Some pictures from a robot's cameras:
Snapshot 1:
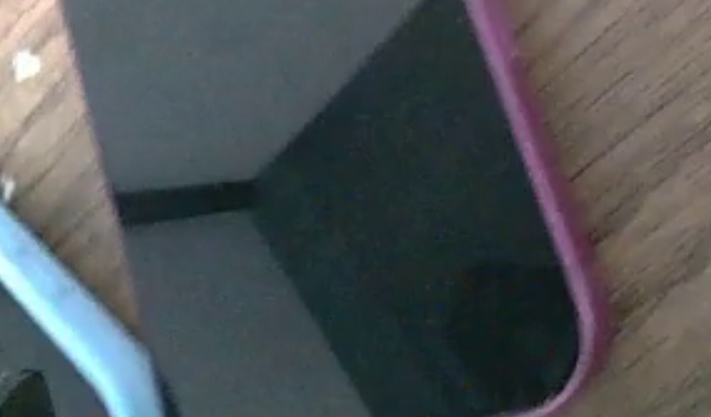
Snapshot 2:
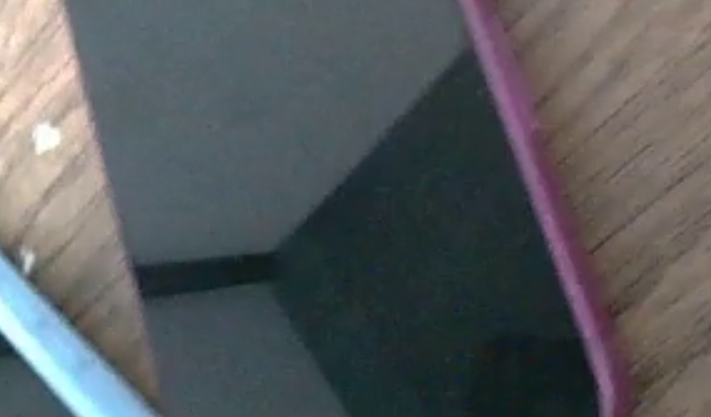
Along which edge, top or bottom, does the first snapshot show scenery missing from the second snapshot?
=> Bottom.
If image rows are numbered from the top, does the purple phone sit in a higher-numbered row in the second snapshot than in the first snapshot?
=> Yes.
